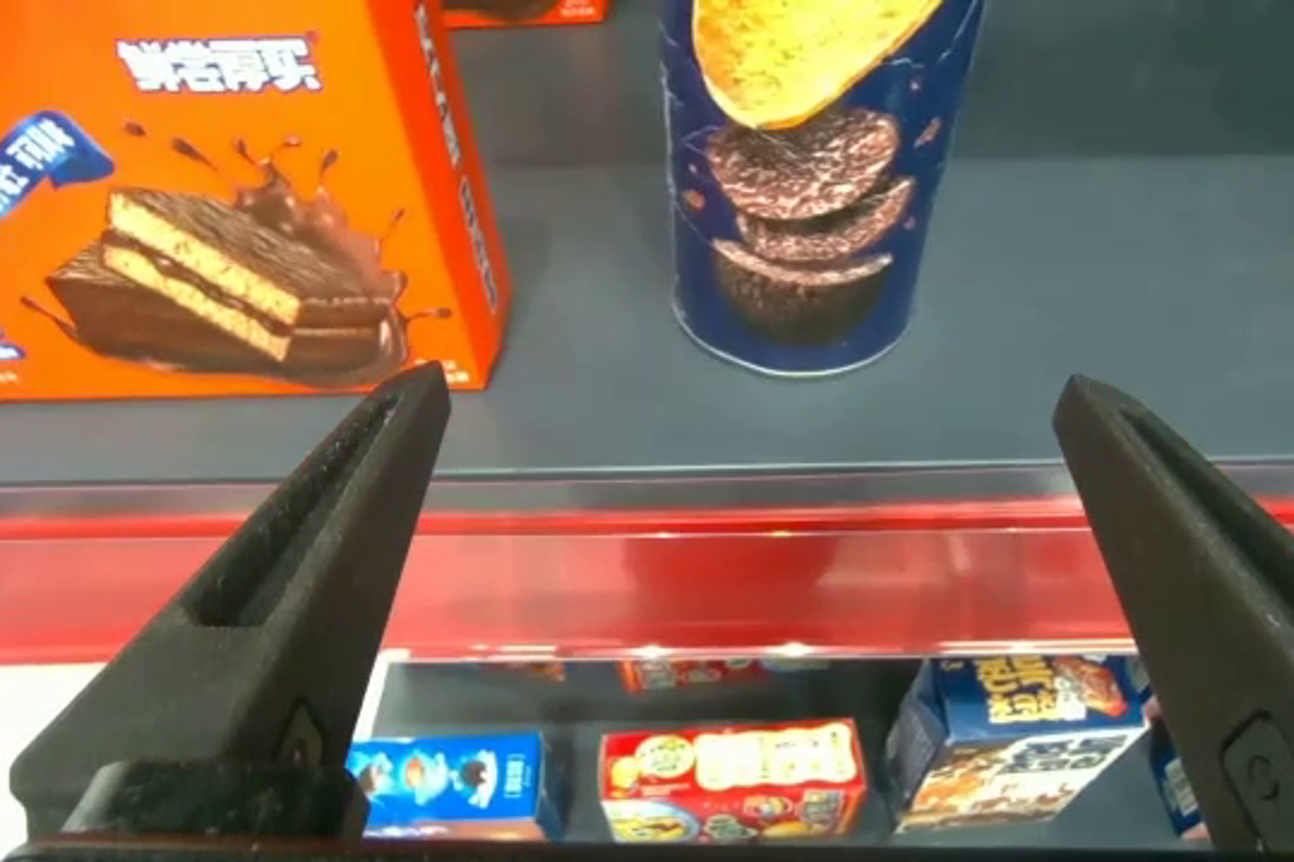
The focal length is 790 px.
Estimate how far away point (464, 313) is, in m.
0.19
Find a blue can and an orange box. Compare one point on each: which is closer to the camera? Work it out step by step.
Blue can: pixel (815, 85), depth ≈ 15.2 cm
Orange box: pixel (212, 231), depth ≈ 17.2 cm
Compare the depths: 15.2 < 17.2
Closer to the camera: blue can
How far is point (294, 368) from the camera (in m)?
0.20
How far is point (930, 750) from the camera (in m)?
0.41
